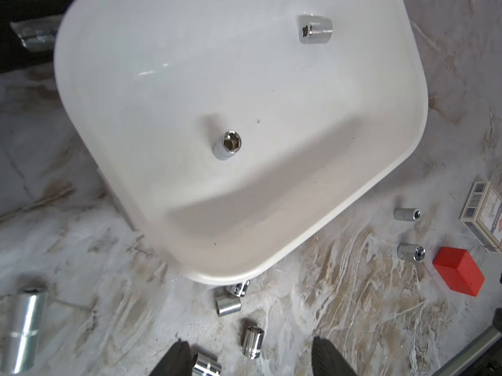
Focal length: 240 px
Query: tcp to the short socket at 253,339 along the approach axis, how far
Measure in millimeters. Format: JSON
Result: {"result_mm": 80}
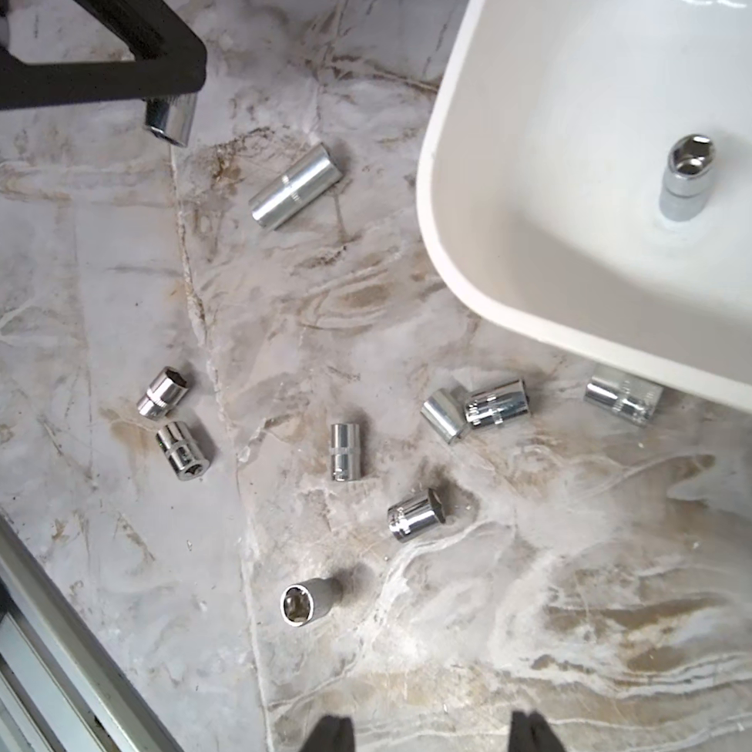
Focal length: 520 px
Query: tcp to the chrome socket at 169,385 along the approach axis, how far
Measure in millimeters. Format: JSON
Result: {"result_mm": 192}
